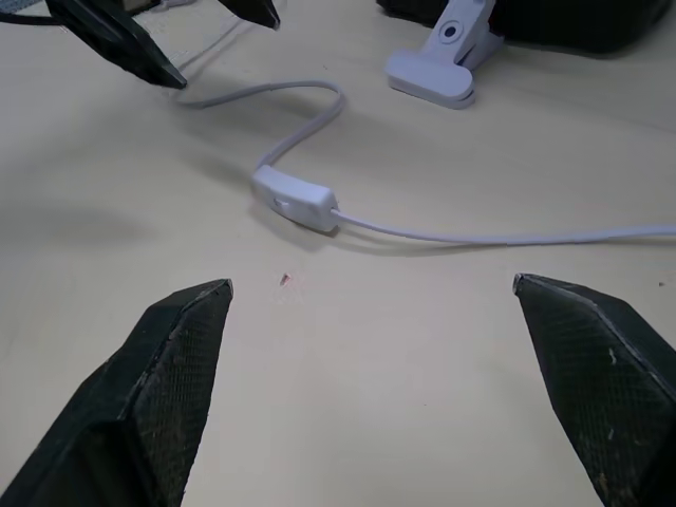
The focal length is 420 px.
Depth estimate for the switch at pixel [297, 199], please. In mm, please. Number only.

233

Is it point [284, 281] or point [264, 107] that's closer to the camera?

point [284, 281]

Tell me the distance from the viewpoint to point [374, 241]. In mm, please. Number only.

238

What distance is point [570, 325] from the camera at (mm)? Number only.

79

